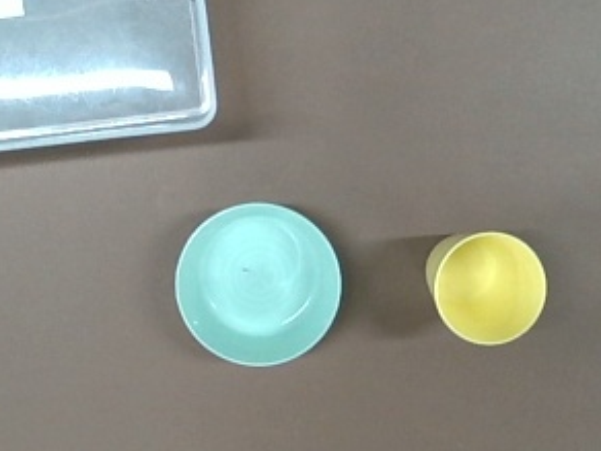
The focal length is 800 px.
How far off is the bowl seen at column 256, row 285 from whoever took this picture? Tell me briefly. 616mm or so.
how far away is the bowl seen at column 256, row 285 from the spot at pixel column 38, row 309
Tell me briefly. Best guess: 171mm.
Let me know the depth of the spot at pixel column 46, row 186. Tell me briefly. 605mm, roughly.
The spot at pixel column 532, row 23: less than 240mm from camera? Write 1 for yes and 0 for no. 0
